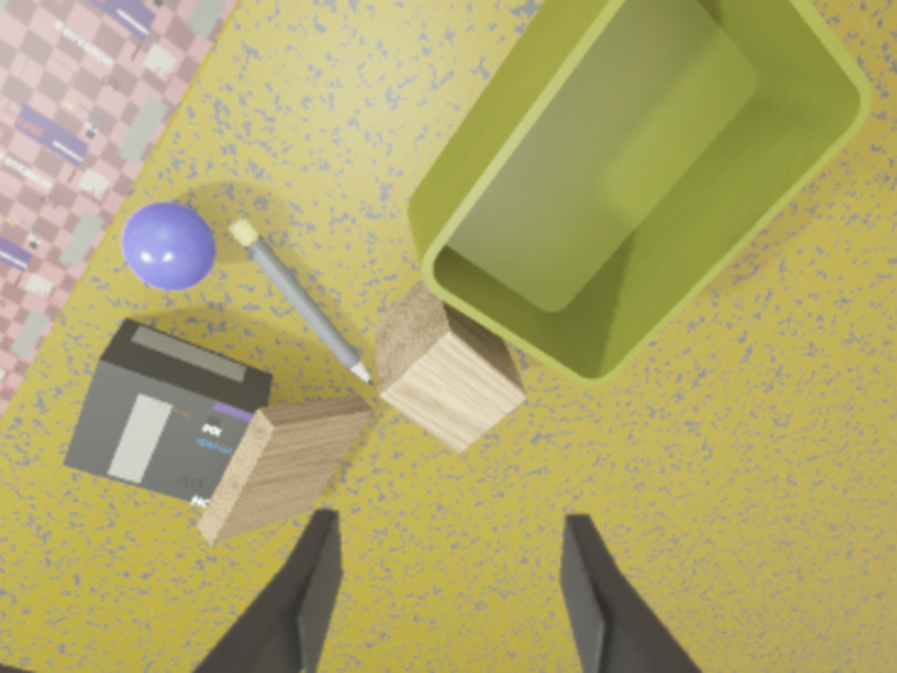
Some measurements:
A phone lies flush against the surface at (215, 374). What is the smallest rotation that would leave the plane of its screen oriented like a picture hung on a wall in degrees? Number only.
0
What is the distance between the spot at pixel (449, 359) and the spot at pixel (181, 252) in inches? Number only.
5.0
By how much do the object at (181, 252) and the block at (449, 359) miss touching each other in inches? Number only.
3.5
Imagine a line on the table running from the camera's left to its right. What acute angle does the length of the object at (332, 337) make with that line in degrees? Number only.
60
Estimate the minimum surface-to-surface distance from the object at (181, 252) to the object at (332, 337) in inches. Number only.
0.3
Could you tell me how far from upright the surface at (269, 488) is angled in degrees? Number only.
49
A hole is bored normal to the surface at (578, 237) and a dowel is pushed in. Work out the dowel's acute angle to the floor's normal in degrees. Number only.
0
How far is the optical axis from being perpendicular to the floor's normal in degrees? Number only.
60
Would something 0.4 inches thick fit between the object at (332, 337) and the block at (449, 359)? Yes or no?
Yes
